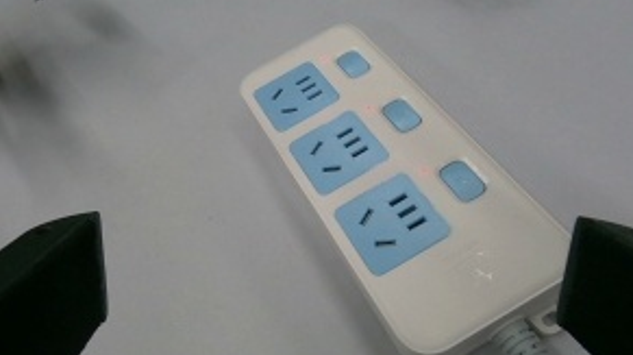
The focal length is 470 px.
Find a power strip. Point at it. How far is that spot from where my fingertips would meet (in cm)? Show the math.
Where the fingertips would meet: pixel (319, 219), depth ≈ 11.2 cm
Power strip: pixel (453, 247), depth ≈ 17.1 cm
Ahead = object depth - fingertip depth = 17.1 - 11.2 = 5.9 cm
Right of the fingertips ≈ 5.3 cm
Down from the fingertips ≈ 1.4 cm
Straight-line distance = sqrt(ahead^2 + right^2 + down^2) = sqrt(5.9^2 + 5.3^2 + 1.4^2) = 8.1 cm
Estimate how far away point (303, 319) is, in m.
0.20
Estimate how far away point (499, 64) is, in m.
0.24
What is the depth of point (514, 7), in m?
0.26
